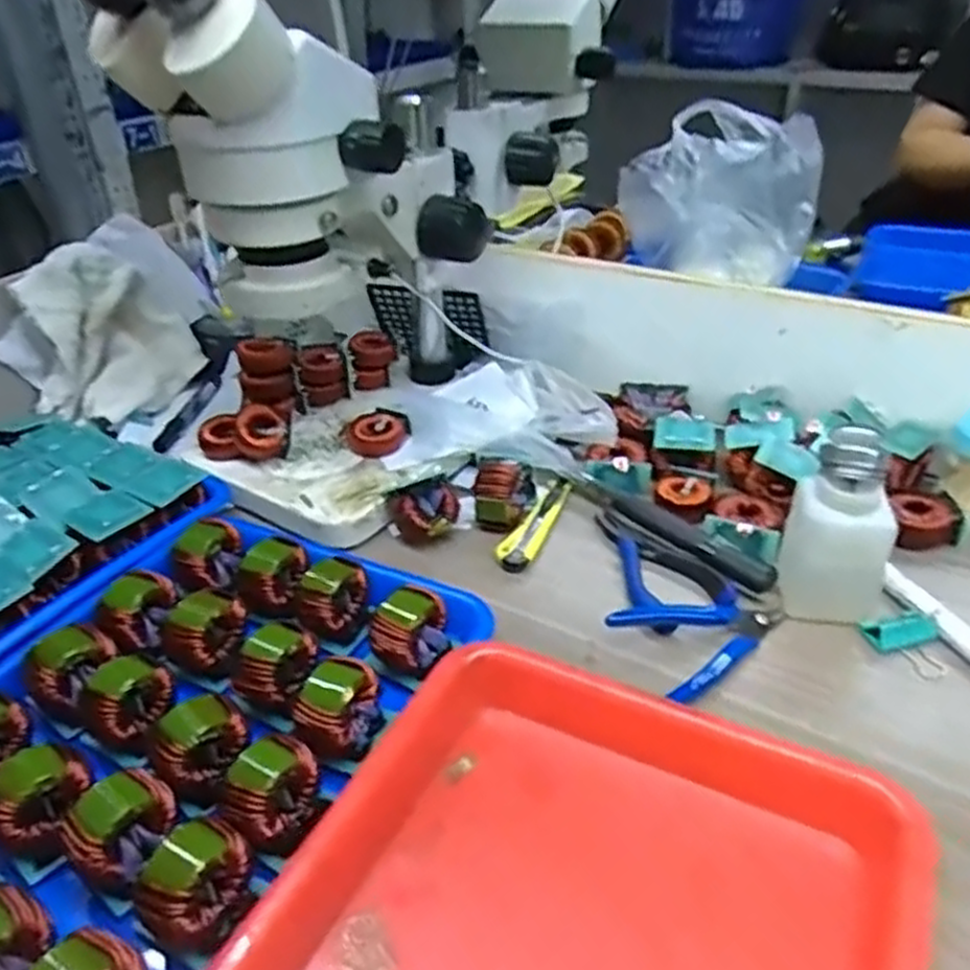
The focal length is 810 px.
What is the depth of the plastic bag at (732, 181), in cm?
90.0
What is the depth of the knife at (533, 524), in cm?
61.2
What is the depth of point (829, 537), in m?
0.479
